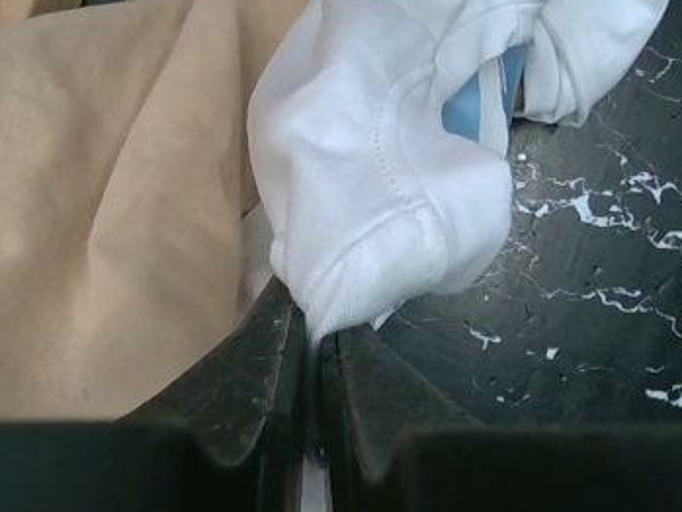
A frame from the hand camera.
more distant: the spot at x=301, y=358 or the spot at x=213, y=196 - The spot at x=213, y=196.
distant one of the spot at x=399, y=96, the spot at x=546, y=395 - The spot at x=546, y=395.
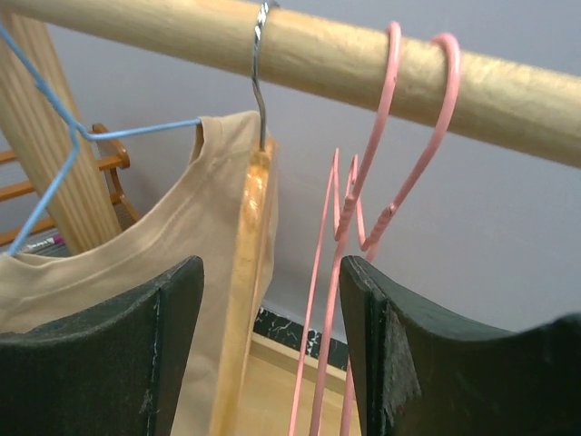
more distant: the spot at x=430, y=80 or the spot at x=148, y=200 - The spot at x=148, y=200.
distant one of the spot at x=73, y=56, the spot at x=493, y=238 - The spot at x=73, y=56.
